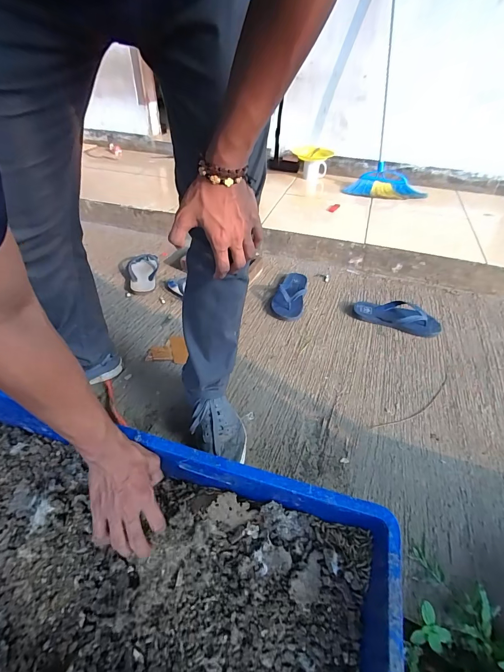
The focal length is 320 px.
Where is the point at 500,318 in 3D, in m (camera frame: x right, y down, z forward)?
(0.813, -0.056, 1.046)

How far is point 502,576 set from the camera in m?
0.546

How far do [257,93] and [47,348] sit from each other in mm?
329

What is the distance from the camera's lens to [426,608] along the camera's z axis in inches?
18.48

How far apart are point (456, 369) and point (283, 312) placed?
0.506 meters

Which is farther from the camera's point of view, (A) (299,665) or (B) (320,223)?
(B) (320,223)

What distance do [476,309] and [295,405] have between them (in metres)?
0.757

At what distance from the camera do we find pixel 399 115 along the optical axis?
4.910ft

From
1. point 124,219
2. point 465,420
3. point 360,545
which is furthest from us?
point 124,219

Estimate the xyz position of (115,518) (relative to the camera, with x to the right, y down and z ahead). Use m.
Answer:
(-0.177, 0.236, 0.413)

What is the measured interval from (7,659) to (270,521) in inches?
14.03

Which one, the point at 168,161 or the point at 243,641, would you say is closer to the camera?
the point at 243,641

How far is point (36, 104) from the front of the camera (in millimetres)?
403

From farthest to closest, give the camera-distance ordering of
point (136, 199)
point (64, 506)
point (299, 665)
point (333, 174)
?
point (136, 199) > point (333, 174) > point (64, 506) > point (299, 665)

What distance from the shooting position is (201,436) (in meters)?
0.663

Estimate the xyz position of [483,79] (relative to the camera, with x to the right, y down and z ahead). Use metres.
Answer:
(1.006, -1.115, 1.390)

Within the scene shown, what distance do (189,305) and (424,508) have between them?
23.41 inches

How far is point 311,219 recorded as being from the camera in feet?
5.785

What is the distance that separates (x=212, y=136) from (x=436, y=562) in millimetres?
742

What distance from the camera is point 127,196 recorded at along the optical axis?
2.056 metres

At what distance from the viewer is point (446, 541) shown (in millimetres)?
578

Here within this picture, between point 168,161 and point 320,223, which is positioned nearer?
point 320,223

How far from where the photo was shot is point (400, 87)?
144.3 cm
